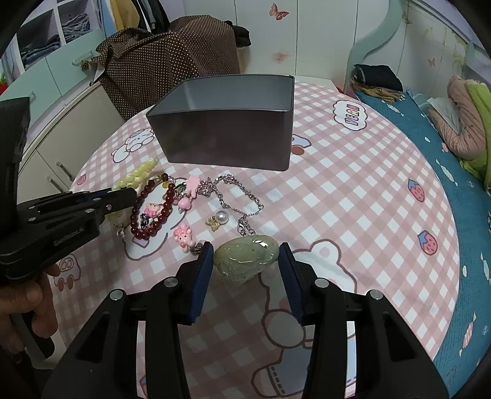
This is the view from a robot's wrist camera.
Input: The green carved jade pendant narrower than 1.6 cm?
Output: No
Input: With respect to the grey metal box located at x=227, y=135, what is the relative position of the green carved jade pendant located at x=245, y=256 along the camera's left/right, up/down and forward/back axes?
Output: Right 1.6 cm / down 9.3 cm / back 4.4 cm
